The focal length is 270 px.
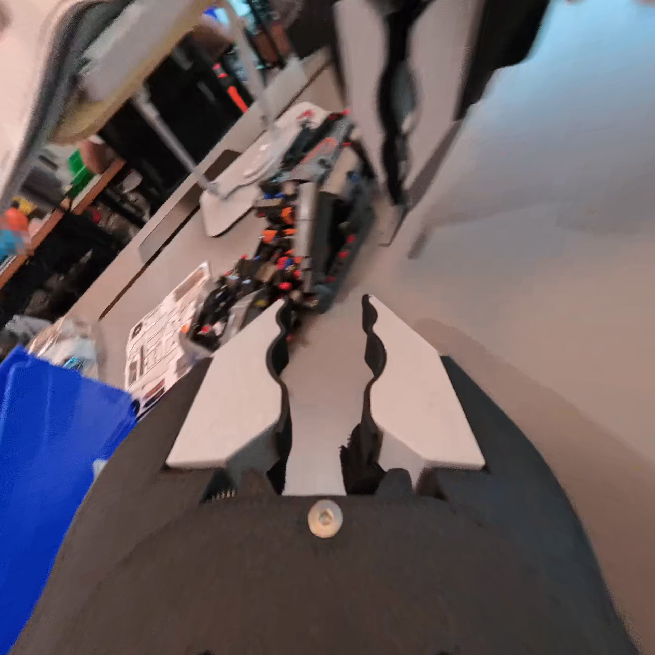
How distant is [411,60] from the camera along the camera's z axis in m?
0.12

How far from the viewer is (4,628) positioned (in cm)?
10.9

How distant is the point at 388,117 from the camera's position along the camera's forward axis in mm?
151

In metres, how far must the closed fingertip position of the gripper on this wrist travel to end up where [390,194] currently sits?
0.09

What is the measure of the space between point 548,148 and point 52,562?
1.234ft

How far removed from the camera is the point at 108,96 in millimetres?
249

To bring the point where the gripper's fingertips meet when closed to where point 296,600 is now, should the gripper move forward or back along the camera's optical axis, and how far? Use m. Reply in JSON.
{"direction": "back", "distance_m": 0.111}

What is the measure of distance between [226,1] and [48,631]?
47.1 cm

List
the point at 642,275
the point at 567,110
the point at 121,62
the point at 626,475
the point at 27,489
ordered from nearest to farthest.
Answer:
the point at 626,475, the point at 642,275, the point at 27,489, the point at 567,110, the point at 121,62

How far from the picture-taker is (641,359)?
0.12 m

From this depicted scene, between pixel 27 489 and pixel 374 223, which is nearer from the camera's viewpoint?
pixel 27 489

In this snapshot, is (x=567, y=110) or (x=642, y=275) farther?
(x=567, y=110)

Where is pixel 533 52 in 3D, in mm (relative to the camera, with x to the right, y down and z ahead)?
(174, -232, 232)

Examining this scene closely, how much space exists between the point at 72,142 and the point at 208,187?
0.510 ft

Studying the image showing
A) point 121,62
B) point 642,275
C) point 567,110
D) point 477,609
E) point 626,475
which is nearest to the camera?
point 477,609

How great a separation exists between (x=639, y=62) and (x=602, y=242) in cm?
14.6

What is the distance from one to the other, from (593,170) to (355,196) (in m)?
0.15

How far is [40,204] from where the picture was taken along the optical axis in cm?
108.2

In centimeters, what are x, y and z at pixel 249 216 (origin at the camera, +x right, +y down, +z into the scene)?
(-10.1, -14.3, 35.6)

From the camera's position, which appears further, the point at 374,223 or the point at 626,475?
the point at 374,223

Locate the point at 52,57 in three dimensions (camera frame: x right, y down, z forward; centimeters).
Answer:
(-21.4, -21.0, 21.4)

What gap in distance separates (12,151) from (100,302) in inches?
13.03

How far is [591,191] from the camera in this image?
0.16m

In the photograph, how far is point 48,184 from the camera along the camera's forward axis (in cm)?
102.9

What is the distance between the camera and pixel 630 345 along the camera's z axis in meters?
0.12

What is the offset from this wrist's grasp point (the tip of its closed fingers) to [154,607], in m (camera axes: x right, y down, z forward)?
(-0.025, 0.056, -0.112)

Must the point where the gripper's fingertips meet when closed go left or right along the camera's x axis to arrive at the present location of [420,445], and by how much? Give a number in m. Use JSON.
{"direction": "right", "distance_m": 0.022}
